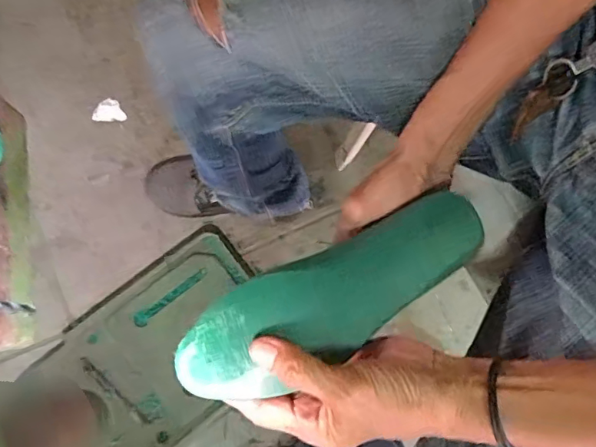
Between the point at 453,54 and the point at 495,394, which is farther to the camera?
the point at 453,54

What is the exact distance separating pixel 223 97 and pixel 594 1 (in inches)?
11.51

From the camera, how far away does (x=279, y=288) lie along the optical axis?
34.5 cm

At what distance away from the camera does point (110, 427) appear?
2.551ft

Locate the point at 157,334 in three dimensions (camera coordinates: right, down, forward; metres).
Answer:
(-0.222, 0.176, 0.815)

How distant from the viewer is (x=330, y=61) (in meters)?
0.400

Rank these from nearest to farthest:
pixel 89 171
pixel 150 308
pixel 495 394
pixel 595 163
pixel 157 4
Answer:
pixel 495 394 → pixel 595 163 → pixel 157 4 → pixel 150 308 → pixel 89 171

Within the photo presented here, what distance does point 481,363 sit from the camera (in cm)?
33.2

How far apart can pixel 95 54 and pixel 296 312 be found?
0.820 m

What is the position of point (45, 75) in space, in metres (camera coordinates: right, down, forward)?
(-0.456, -0.268, 0.949)

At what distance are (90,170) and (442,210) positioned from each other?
71.5 centimetres

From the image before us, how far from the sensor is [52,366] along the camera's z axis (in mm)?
784

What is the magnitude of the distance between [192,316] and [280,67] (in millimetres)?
524

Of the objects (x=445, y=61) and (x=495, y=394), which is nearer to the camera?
(x=495, y=394)

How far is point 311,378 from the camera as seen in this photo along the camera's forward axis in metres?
0.305

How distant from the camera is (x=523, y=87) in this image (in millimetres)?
400

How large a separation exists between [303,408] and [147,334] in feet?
1.766

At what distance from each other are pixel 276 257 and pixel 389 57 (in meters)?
0.552

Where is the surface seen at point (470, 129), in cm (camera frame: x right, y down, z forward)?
(13.6, -7.4, 39.4)

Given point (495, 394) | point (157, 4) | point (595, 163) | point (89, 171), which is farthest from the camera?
point (89, 171)

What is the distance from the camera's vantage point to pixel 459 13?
1.260ft

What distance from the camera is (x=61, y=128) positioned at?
0.929 metres

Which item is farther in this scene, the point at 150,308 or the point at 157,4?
the point at 150,308
